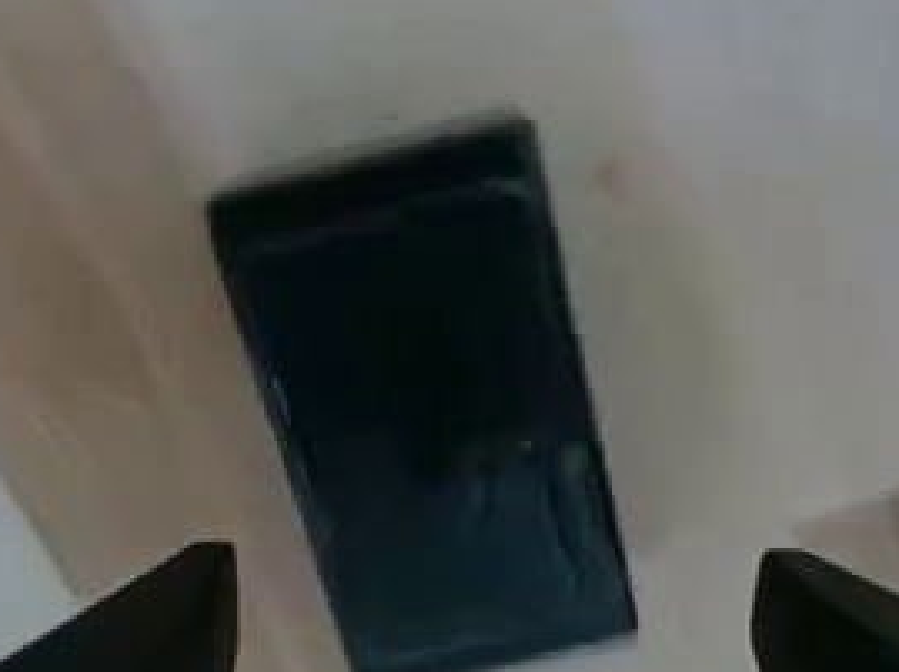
How wide is the black rectangle seen at (429, 402), so I know how far to open the claw? Roughly is fine.
3cm
How long is it, the black rectangle seen at (429, 402)? Roughly is fine.
6cm
The black rectangle seen at (429, 402) — depth? Roughly is fine.
12cm
